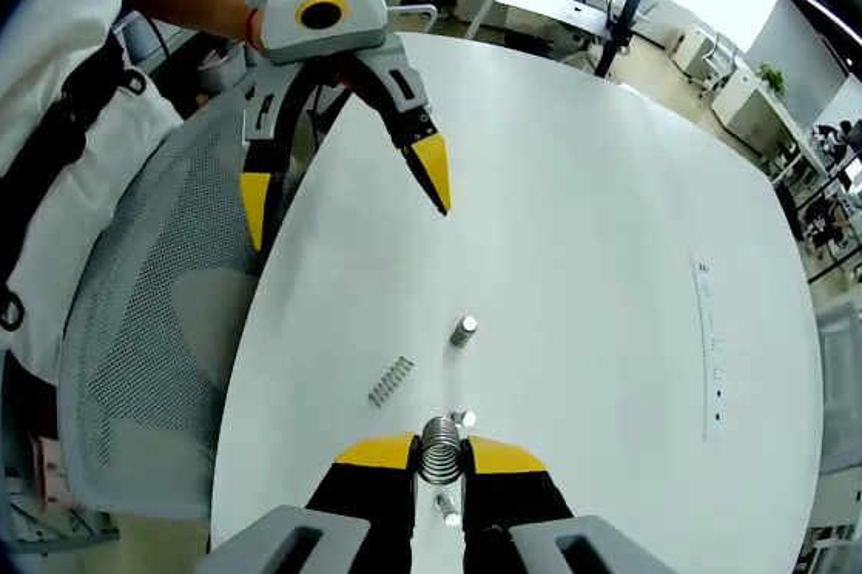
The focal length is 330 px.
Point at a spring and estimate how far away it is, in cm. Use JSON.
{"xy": [403, 366], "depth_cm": 29.7}
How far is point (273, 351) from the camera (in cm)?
29.1
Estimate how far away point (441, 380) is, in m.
0.297
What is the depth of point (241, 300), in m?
0.333
